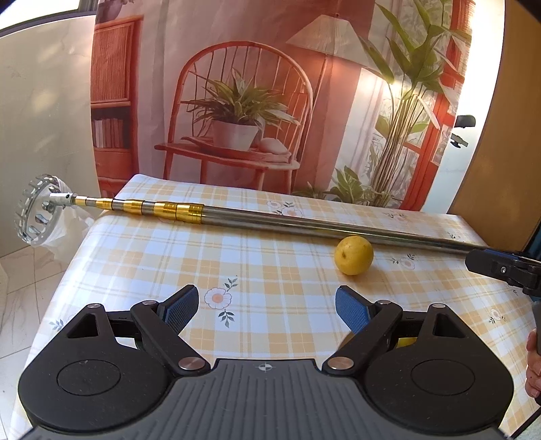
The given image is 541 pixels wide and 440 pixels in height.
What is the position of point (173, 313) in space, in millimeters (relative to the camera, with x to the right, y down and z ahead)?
(-42, 38, 105)

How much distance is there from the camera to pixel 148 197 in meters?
0.427

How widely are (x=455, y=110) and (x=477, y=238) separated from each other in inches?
17.21

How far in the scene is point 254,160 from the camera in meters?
0.769

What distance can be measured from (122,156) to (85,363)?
866 mm

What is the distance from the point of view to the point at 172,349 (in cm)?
6.5

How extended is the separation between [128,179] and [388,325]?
91.2cm

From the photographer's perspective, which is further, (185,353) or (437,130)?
(437,130)

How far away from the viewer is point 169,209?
37.1 cm

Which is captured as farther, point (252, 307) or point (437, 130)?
point (437, 130)

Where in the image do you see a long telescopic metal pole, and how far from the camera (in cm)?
(304, 225), 39.2 cm

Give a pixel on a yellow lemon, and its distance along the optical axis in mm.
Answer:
[354,256], 320 mm

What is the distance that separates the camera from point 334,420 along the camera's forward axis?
0.040 metres

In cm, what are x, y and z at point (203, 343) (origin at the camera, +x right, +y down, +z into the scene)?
(-6.3, 11.4, 23.2)

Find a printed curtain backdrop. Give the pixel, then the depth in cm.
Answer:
(271,102), 66.3 cm

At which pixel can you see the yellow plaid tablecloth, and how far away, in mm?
(257, 257), 350 mm

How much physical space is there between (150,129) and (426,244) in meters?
0.806

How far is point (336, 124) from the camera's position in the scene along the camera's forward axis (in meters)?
0.696

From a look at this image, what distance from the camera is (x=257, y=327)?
260mm

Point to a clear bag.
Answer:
(37, 210)

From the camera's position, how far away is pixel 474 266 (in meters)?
0.161

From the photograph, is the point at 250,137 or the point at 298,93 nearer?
the point at 298,93
